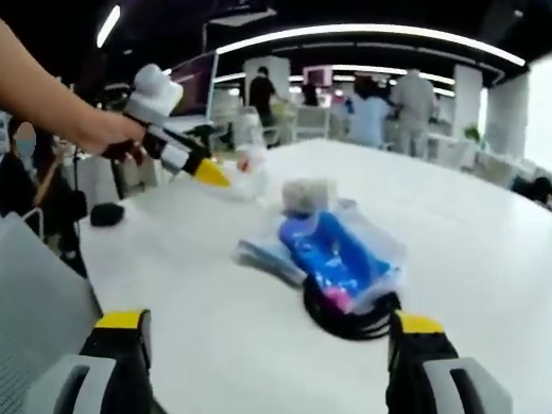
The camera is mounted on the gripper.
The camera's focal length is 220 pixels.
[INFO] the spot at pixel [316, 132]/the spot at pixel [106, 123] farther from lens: spot at pixel [316, 132]
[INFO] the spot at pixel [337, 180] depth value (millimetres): 587
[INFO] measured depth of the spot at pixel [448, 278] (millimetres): 243
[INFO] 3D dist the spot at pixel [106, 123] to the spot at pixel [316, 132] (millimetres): 2744
